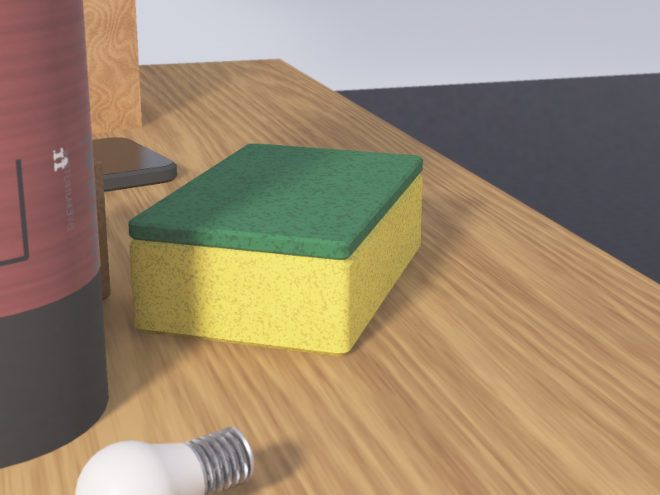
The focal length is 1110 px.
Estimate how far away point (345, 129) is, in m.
0.640
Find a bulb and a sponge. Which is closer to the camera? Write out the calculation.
Bulb: pixel (170, 467), depth ≈ 24.2 cm
Sponge: pixel (277, 247), depth ≈ 33.4 cm
Compare the depths: 24.2 < 33.4
Answer: bulb
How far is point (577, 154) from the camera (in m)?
4.070
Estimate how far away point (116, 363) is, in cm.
33.7
